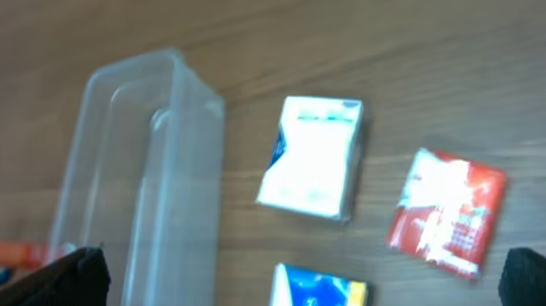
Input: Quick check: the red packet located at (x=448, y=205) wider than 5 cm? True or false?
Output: true
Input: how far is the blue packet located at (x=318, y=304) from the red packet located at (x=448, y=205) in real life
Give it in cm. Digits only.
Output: 13.4
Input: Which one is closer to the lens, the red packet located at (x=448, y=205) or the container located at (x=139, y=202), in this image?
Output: red packet
